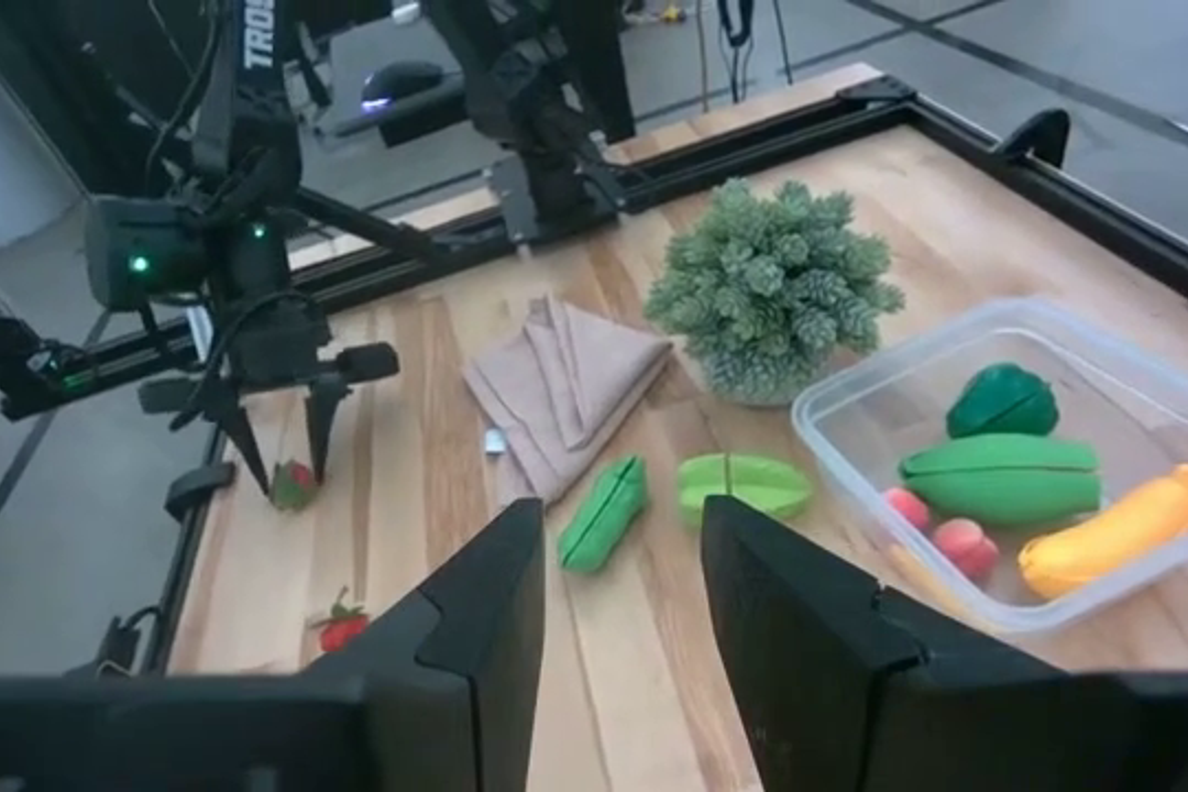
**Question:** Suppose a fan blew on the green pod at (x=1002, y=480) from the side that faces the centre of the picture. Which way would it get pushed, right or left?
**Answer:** Right.

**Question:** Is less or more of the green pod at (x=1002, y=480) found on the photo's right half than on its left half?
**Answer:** More.

